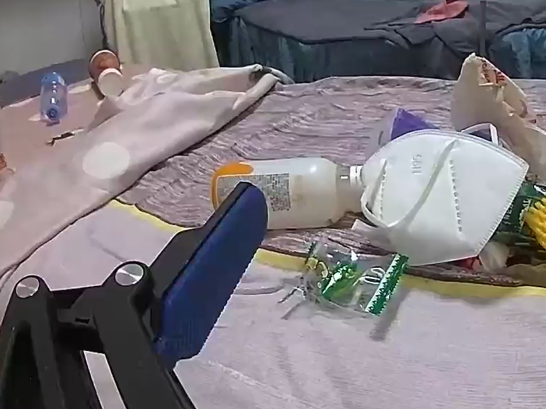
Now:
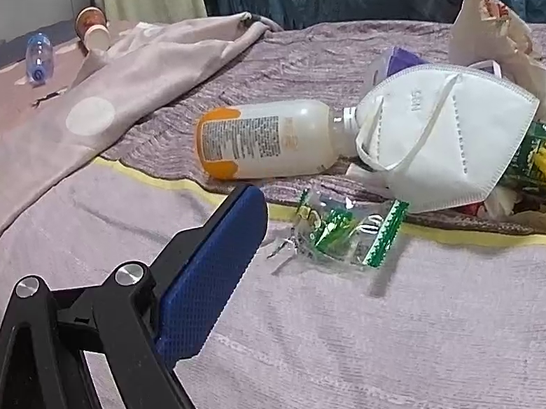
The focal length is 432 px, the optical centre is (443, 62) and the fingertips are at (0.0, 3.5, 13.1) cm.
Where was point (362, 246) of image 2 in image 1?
[365, 295]
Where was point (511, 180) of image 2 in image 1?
[504, 236]
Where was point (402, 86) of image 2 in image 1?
[404, 150]
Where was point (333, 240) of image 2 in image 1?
[339, 289]
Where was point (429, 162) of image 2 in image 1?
[427, 221]
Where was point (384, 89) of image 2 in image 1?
[387, 152]
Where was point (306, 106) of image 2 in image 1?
[315, 164]
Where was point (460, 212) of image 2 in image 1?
[456, 266]
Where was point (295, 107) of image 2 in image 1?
[304, 164]
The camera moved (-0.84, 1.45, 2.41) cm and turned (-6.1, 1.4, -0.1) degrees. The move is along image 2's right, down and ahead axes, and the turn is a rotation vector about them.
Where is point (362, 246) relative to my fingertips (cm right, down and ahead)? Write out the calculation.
Same point in image 1: (365, 295)
Lens distortion: too large to triangulate
Depth by eye ≈ 22.8 cm
Right of the camera ≈ -4.6 cm
Down from the camera ≈ 10.6 cm
Offset = (right, down, depth) − fingertips = (-4.6, 10.6, 22.8) − (0.0, 3.5, 13.1) = (-4.6, 7.1, 9.7) cm
Is that point where the fingertips would close? no
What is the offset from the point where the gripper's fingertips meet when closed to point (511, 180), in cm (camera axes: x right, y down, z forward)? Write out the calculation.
Same point in image 1: (504, 236)
Lens distortion: too large to triangulate
Depth by eye ≈ 27.2 cm
Right of the camera ≈ 4.4 cm
Down from the camera ≈ 7.7 cm
Offset = (right, down, depth) − fingertips = (4.4, 7.7, 27.2) − (0.0, 3.5, 13.1) = (4.4, 4.2, 14.1) cm
Is that point where the fingertips would close? no
